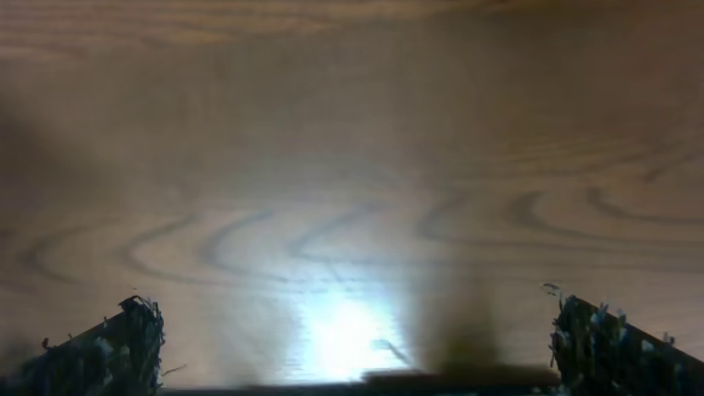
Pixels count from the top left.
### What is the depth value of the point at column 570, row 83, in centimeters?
39 centimeters

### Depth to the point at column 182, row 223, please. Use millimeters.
429 millimeters

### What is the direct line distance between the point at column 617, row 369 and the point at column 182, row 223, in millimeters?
425 millimeters

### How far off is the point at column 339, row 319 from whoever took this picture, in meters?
0.43 meters

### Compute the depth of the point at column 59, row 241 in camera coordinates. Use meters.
0.44 meters

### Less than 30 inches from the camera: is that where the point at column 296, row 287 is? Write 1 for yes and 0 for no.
1

